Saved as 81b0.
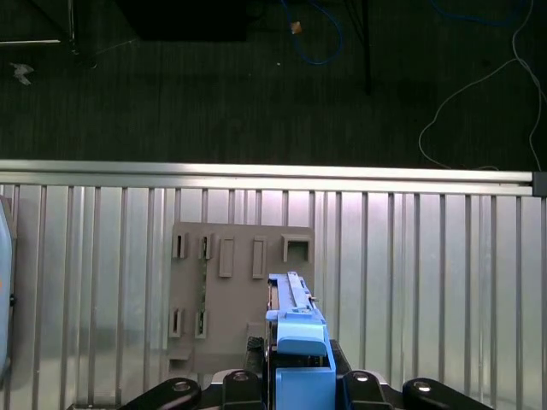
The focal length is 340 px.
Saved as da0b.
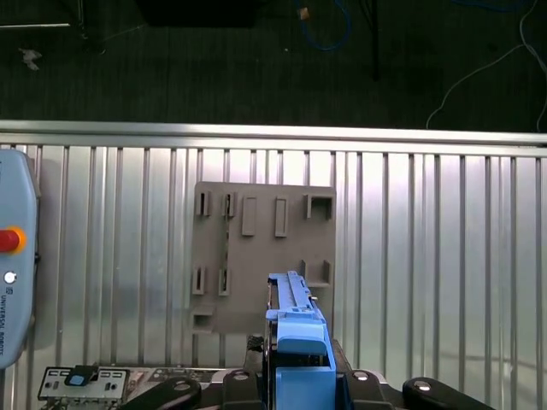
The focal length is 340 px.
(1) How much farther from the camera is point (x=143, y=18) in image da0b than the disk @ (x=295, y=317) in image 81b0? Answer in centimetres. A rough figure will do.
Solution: 117 cm
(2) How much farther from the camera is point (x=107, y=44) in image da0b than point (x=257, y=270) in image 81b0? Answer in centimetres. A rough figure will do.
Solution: 82 cm
